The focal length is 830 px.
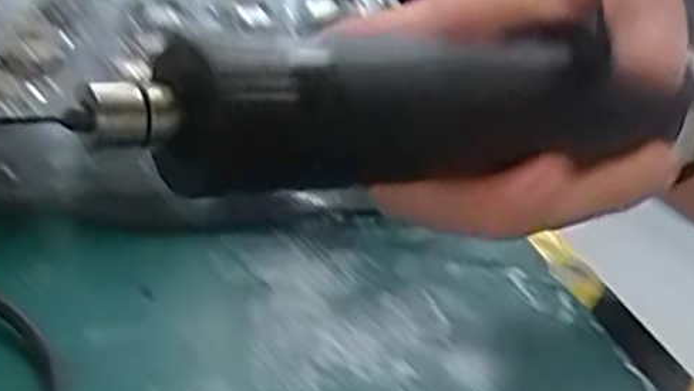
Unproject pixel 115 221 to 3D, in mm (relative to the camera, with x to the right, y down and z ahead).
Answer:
(-110, 12, 401)

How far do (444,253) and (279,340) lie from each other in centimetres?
10.1

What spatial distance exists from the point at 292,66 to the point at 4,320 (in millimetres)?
200

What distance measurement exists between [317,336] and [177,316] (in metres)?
0.059

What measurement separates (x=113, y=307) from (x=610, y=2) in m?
0.236

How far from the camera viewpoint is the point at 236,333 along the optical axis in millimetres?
335

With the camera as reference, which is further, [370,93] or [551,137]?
[551,137]

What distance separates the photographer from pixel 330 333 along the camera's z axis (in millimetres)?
340

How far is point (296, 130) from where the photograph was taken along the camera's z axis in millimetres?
184

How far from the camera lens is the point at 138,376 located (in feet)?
1.019

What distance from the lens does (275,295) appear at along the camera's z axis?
366 millimetres

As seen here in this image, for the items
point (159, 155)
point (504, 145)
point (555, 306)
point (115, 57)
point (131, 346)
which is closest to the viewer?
point (159, 155)

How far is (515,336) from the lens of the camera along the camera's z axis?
1.136 ft

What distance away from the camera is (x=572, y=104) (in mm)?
234

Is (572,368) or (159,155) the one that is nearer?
(159,155)

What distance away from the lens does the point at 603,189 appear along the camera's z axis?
0.247 metres

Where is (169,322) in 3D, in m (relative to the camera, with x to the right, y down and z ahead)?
(-0.073, 0.052, 0.344)

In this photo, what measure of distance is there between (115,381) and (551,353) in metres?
0.172

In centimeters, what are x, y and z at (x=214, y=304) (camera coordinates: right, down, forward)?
(-5.6, 4.6, 35.2)

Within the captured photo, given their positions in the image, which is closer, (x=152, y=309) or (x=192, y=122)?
(x=192, y=122)

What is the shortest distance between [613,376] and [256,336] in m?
0.143

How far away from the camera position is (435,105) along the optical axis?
0.218 m

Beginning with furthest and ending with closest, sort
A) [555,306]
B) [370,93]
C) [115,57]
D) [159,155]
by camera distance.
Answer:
[115,57]
[555,306]
[370,93]
[159,155]
